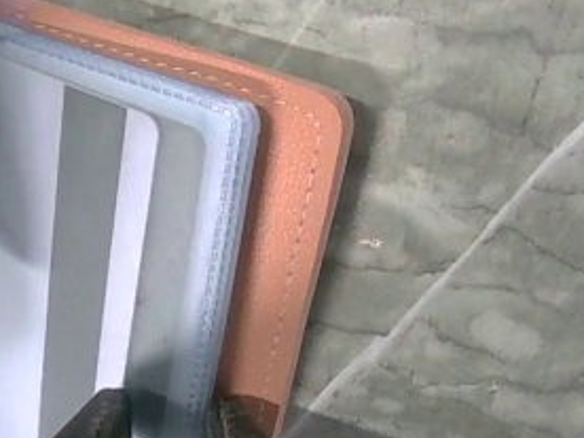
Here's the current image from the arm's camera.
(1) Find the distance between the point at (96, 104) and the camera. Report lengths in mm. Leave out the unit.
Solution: 131
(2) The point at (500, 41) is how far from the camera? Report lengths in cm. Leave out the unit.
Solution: 11.6
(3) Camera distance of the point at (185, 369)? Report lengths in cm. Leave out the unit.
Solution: 13.9
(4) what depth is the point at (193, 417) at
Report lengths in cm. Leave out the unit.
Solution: 14.3
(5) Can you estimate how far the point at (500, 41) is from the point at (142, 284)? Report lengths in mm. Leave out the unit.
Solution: 66
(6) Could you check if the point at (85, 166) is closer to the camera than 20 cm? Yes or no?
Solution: yes
